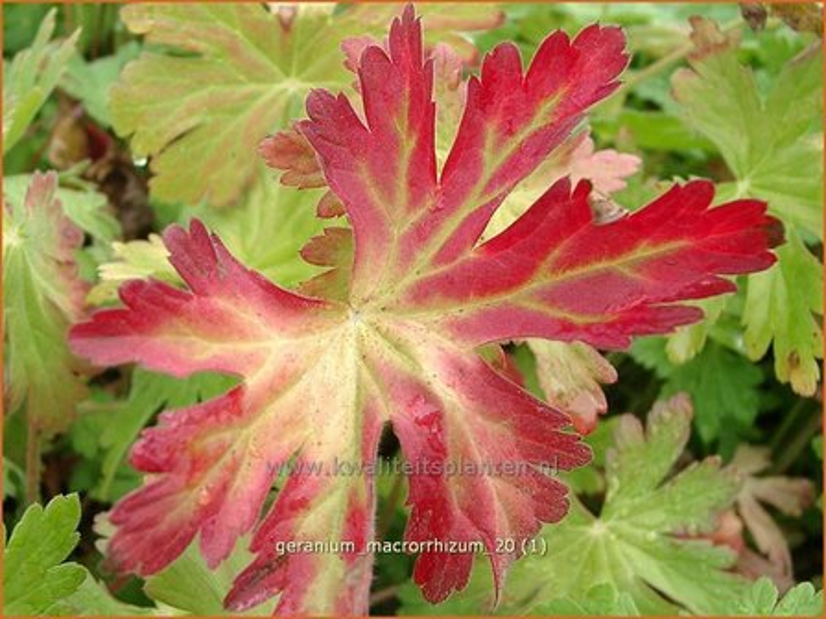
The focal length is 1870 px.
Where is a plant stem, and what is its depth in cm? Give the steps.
Pixel: (670, 59)
Edges: (620, 87), (740, 19)
Size in the image = √((740 - 620)² + (87 - 19)²) = 138 px
True size ≈ 2.3 cm
Depth = focal length · true size / size in the image = 1870 · 2.3 / 138 = 31.2 cm
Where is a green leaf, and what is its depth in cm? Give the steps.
Pixel: (758, 126)
Edges: (694, 23), (821, 234)
Size in the image = √((821 - 694)² + (234 - 23)²) = 246 px
True size ≈ 3.9 cm
Depth = focal length · true size / size in the image = 1870 · 3.9 / 246 = 29.6 cm
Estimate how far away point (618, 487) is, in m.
0.301
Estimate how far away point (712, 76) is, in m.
0.297
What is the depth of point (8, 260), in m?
0.292
